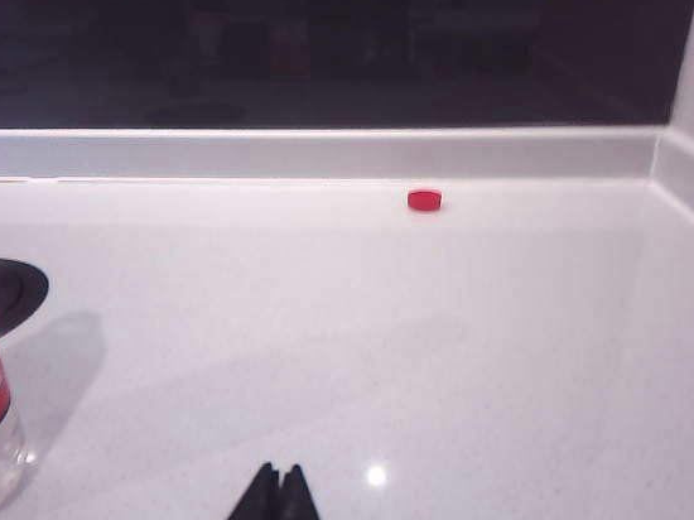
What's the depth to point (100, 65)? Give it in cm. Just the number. 64.1
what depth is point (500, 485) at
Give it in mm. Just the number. 252
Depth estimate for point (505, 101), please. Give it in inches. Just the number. 25.2
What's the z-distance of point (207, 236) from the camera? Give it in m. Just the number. 0.511
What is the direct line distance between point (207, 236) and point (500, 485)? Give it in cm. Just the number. 34.4
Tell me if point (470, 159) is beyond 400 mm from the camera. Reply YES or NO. YES
